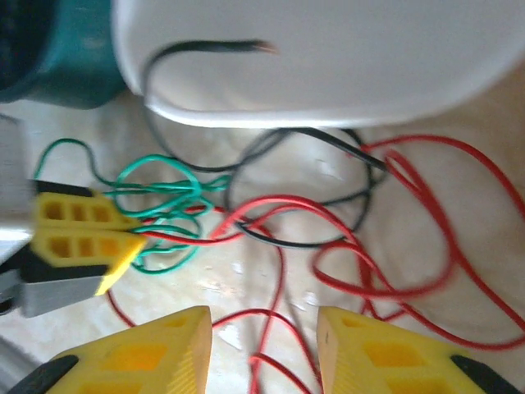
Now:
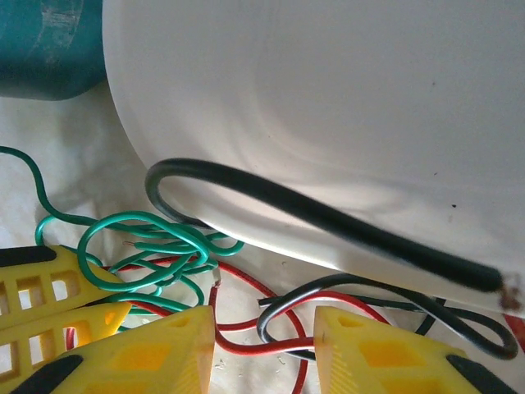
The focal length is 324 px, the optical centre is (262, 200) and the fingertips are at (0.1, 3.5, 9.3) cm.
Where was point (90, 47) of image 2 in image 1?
[112, 63]
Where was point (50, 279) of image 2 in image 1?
[91, 208]
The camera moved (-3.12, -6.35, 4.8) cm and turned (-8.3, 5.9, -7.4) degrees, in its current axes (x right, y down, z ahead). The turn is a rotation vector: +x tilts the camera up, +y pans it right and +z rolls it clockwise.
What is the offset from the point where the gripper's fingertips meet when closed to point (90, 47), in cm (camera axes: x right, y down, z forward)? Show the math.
In image 1: (112, 63)
Lens distortion: small
With the camera's turn undone = (112, 63) rotated by (8.3, -5.9, 7.4) degrees = (80, -30)
Shift in y = -30 - 47 = -77 px
Pixels from centre = -30 - 200 = -230 px
Depth = (focal length * move down - pixels from centre * move ahead) / shift = (324 * (-6.35) - (-230) * 4.8) / (-77) = (-2057.4 - (-1104)) / (-77) = -953.4 / (-77) = 12.4 cm
Right of the camera = (x - centre x) * depth / focal length = (90 - 262) * 12.4 / 324 = -6.6 cm
Down from the camera = (y - centre y) * depth / focal length = (47 - 200) * 12.4 / 324 = -5.9 cm
From the fingertips = (right, down, depth) - fingertips = (-6.6, -5.9, 12.4) - (0.1, 3.5, 9.3) = (-6.7, -9.4, 3.1) cm
If I closed now, would that point be between the fingertips? no
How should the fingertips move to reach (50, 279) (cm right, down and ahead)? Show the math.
In image 1: (91, 208)
Lens distortion: small
With the camera's turn undone = (91, 208) rotated by (8.3, -5.9, 7.4) degrees = (47, 134)
Shift in y = 134 - 279 = -145 px
Pixels from centre = 134 - 200 = -66 px
Depth = (focal length * move down - pixels from centre * move ahead) / shift = (324 * (-6.35) - (-66) * 4.8) / (-145) = (-2057.4 - (-316.8)) / (-145) = -1740.6 / (-145) = 12.0 cm
Right of the camera ~ -8.0 cm
Down from the camera ~ 3.0 cm
From the fingertips = (right, down, depth) - fingertips = (-8.0, 3.0, 12.0) - (0.1, 3.5, 9.3) = (-8.1, -0.5, 2.7) cm
If I closed now, would that point be between the fingertips? no
